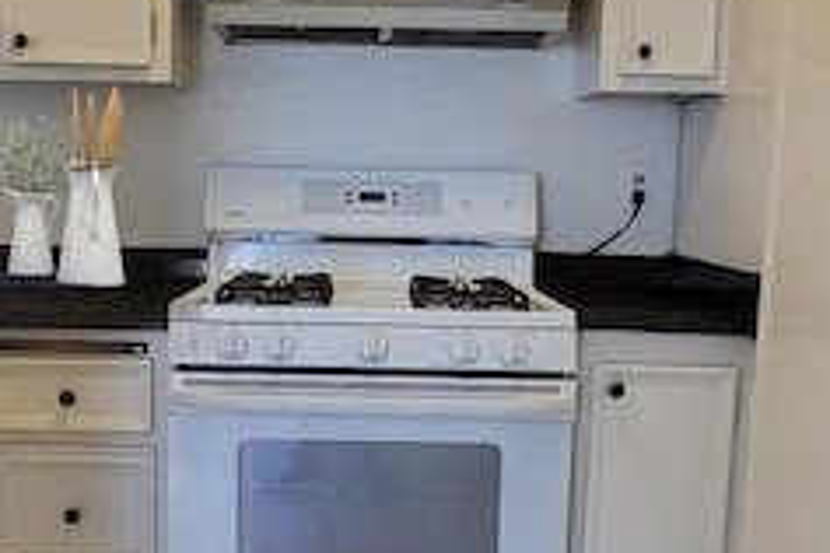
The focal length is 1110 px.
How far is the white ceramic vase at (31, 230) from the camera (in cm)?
241.8
